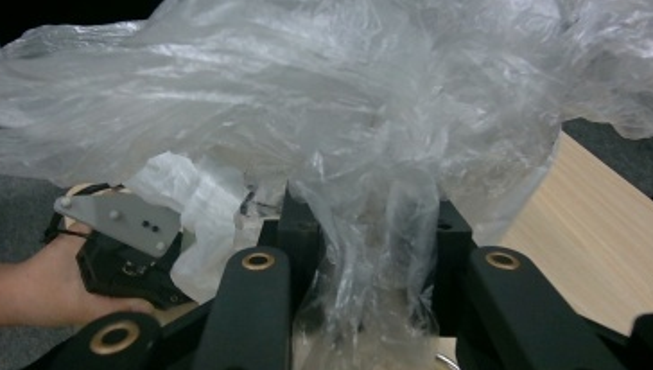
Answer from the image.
### How far does the camera sit from the point at (149, 264)?
Options: 956 mm | 516 mm | 279 mm
279 mm

### i need the depth for the point at (343, 272)
Options: 133 mm | 331 mm | 84 mm | 210 mm
84 mm

### Compute the depth of the point at (592, 367) in camera coordinates.
Options: 34 mm | 52 mm | 22 mm
52 mm

### How much is the distance from the point at (323, 347) to the point at (149, 264)?
Options: 130 mm | 232 mm
232 mm

### Say whether the point at (286, 227) is located less than 100 mm from the camera that shot this.
Options: No | Yes
Yes

